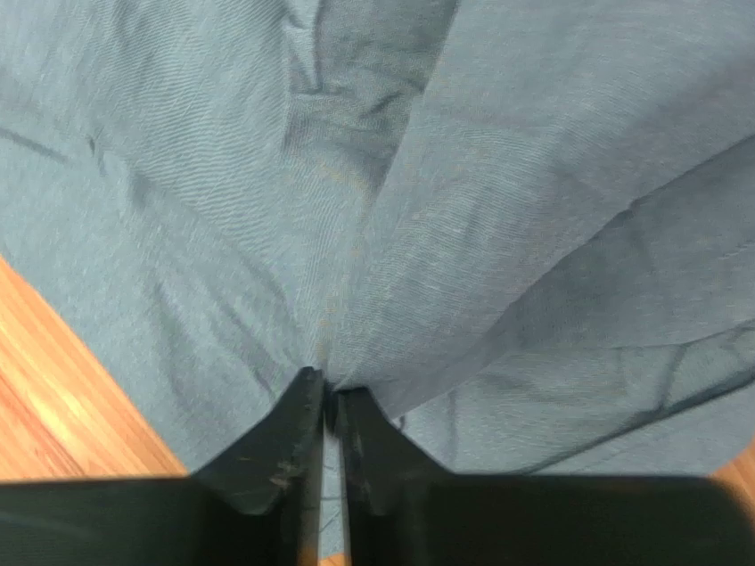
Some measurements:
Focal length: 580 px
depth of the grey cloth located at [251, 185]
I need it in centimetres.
21.5
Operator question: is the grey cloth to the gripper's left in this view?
yes
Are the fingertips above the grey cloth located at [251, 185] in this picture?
no
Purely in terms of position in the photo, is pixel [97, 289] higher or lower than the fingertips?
higher
